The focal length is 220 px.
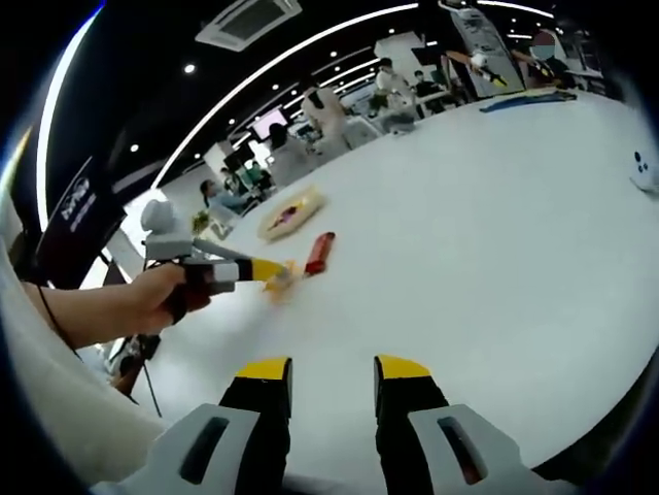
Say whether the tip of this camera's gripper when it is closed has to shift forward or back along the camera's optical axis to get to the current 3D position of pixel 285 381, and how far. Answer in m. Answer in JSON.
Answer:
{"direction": "back", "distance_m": 0.048}

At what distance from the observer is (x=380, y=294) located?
21.0cm

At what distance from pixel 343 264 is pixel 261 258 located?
0.268 metres

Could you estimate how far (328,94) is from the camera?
1.804 m

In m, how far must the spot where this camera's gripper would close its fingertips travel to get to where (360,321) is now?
0.071

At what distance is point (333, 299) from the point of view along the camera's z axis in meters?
0.243

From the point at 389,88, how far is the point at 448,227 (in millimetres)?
3849

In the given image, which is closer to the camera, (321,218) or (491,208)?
(491,208)

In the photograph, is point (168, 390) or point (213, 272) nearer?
point (213, 272)

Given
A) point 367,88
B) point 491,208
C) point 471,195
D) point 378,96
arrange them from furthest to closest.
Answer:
point 367,88
point 378,96
point 471,195
point 491,208

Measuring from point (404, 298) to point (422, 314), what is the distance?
0.089 feet

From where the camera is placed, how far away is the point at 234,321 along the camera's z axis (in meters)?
0.326

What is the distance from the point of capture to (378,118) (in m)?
2.609

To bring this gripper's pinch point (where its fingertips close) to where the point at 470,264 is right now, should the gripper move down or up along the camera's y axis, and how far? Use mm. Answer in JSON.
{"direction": "up", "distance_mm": 47}

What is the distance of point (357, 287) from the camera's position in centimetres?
23.7

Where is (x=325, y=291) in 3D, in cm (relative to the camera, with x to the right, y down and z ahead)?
(-0.9, 4.3, 26.1)

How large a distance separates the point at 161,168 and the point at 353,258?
5646 mm

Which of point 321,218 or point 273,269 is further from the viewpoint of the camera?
point 321,218

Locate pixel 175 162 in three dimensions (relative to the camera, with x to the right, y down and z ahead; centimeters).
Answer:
(-396.8, -235.2, 406.5)

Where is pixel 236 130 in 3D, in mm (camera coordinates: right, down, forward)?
(-2547, -3299, 4650)

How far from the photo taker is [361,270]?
254 mm

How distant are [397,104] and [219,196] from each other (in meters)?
2.580

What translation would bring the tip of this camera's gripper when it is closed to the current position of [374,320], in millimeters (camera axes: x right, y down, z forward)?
(26, 3, 62)

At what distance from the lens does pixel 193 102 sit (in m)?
2.608

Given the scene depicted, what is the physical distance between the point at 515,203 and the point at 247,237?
29.70 inches

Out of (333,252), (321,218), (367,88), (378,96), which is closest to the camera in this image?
(333,252)

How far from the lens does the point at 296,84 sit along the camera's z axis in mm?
4171
